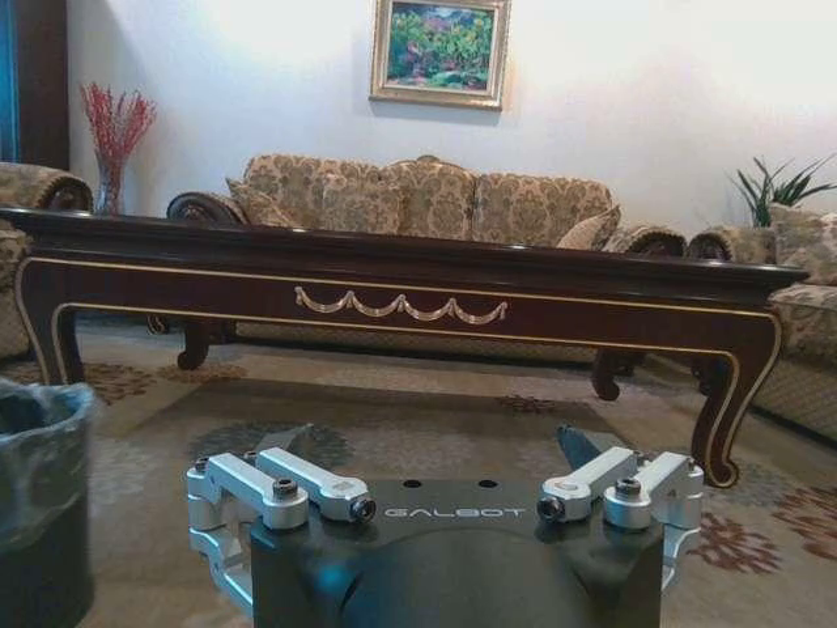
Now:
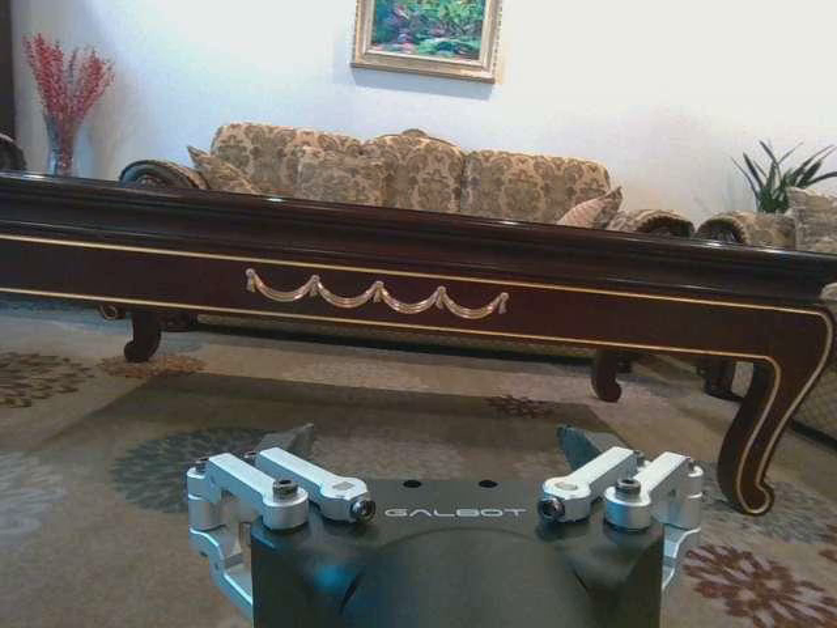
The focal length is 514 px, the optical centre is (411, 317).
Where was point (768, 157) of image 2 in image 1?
[761, 173]
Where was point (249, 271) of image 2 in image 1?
[297, 288]
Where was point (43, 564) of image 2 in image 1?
[153, 513]
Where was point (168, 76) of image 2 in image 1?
[203, 113]
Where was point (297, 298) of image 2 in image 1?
[337, 310]
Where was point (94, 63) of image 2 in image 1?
[139, 104]
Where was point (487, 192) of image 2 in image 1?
[496, 212]
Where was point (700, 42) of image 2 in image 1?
[693, 68]
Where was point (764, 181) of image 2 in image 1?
[759, 194]
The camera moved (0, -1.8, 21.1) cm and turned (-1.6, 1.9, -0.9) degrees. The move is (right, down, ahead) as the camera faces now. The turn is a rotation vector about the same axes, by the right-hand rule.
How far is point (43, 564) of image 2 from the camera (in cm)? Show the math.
In image 1: (153, 513)
Lens distortion: small
Without the rotation = (153, 513) rotated by (1.6, -1.9, 0.9) degrees = (131, 496)
Shift in x = 131 - 43 = 88 px
Pixels from centre = 131 - 411 = -280 px
Depth = (focal length * move right - pixels from centre * move ahead) / shift = (514 * 0 - (-280) * 21.1) / 88 = (0 - (-5908)) / 88 = 5908 / 88 = 67.1 cm
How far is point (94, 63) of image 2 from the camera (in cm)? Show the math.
In image 1: (139, 104)
Lens distortion: small
Without the rotation = (139, 104) rotated by (1.6, -1.9, 0.9) degrees = (117, 78)
Shift in x = 117 - 94 = 23 px
Pixels from centre = 117 - 411 = -294 px
Depth = (focal length * move right - pixels from centre * move ahead) / shift = (514 * 0 - (-294) * 21.1) / 23 = (0 - (-6203.4)) / 23 = 6203.4 / 23 = 269.7 cm
